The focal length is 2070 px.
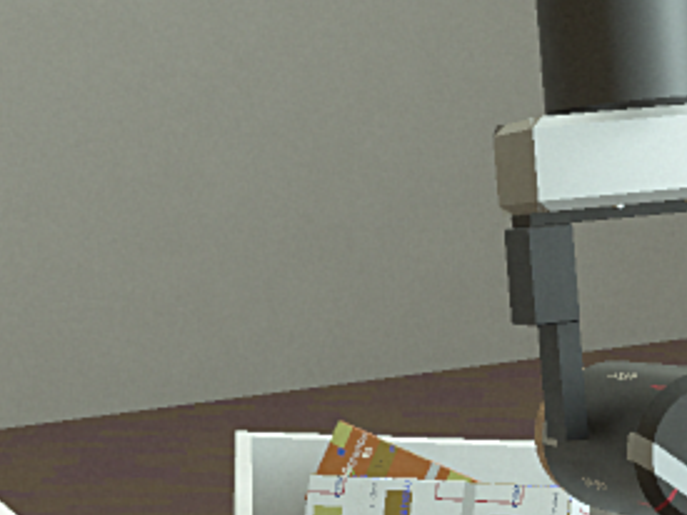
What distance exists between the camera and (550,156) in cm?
93.4

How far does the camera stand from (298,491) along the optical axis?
161.7cm

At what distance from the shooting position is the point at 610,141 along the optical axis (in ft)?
3.091

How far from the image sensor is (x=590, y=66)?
0.940 meters
